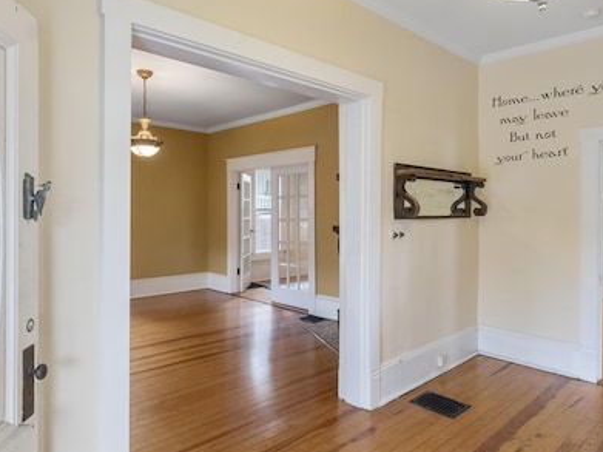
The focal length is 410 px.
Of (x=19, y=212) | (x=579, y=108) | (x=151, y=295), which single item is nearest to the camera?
(x=19, y=212)

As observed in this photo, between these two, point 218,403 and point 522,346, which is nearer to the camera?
point 218,403

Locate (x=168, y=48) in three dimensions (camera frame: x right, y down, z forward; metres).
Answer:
(-0.63, -0.84, 1.87)

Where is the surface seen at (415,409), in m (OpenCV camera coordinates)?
(0.77, 1.27, 2.99)

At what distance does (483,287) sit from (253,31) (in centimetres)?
322

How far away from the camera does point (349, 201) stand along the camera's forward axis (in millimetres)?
2936

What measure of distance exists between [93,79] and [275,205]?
4.68 metres

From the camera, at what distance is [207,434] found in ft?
8.38

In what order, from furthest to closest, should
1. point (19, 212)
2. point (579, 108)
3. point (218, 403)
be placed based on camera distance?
point (579, 108) → point (218, 403) → point (19, 212)

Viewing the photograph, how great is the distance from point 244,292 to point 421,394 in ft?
13.1

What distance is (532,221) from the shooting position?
382cm

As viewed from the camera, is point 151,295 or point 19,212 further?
point 151,295

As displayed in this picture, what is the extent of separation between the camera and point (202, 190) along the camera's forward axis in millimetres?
7030

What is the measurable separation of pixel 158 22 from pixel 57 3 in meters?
0.40

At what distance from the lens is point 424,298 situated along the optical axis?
3.44 meters

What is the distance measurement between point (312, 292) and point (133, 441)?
3369mm

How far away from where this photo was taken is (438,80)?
3.54 meters

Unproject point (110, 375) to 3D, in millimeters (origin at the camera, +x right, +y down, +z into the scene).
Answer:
(-795, 616, 1655)

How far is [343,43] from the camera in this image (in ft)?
8.76

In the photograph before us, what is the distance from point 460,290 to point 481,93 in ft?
6.14

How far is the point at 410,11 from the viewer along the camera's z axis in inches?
119

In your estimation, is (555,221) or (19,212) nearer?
(19,212)

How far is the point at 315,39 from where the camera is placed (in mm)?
2481
